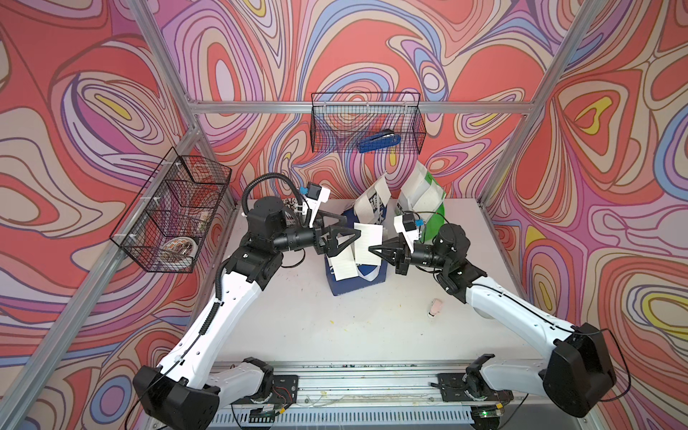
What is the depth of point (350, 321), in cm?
87.7
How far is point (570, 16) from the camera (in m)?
0.735
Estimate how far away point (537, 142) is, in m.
0.928
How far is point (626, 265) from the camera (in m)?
0.625
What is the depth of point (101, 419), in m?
0.594
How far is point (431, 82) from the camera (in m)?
0.877
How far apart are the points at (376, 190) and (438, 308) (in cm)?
45.8
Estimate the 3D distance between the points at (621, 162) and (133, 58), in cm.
126.3
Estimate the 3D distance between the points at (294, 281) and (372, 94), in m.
0.722
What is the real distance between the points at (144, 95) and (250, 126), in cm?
32.2
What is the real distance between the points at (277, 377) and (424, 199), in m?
0.750
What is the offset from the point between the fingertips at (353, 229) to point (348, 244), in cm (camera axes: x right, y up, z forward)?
-1.3, -3.2, -5.3
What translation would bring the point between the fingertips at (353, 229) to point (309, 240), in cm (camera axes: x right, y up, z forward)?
-9.6, -2.4, -4.8
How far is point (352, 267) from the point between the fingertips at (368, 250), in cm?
14.2
